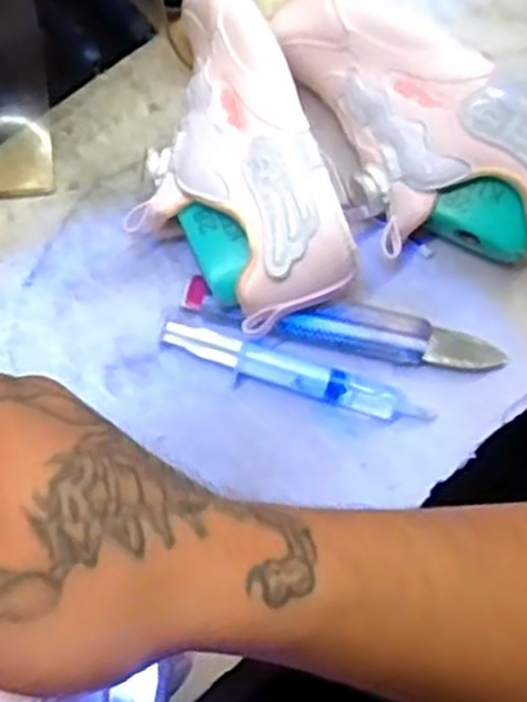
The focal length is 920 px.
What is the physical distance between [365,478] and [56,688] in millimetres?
250

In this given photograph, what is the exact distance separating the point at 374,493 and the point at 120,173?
222 millimetres

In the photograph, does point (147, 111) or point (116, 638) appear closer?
point (116, 638)

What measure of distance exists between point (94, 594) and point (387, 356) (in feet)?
0.87

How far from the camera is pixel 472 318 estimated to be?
491 millimetres

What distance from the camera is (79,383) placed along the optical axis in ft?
1.56

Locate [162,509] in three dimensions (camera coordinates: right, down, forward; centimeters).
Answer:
(-2.8, 4.4, 25.3)

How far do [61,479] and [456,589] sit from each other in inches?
4.62

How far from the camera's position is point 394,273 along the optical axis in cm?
49.2

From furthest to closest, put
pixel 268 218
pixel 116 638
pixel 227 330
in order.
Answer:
1. pixel 227 330
2. pixel 268 218
3. pixel 116 638

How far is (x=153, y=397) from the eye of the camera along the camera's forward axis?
0.47 m

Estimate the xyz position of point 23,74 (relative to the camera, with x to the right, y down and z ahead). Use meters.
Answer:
(-0.129, -0.150, 0.489)

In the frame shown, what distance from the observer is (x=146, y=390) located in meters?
0.47

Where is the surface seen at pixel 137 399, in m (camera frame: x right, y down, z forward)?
(-0.065, 0.025, 0.470)

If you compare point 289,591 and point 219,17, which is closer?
point 289,591

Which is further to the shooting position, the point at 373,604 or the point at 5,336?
the point at 5,336

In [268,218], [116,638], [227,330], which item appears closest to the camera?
[116,638]

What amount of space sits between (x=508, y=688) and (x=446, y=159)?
263 mm

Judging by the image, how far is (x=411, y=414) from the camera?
18.14 inches

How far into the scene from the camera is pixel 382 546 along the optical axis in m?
0.27

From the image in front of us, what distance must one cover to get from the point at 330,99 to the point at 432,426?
179mm

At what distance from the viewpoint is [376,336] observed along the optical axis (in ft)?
1.54

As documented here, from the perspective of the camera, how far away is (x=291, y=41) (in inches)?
18.74
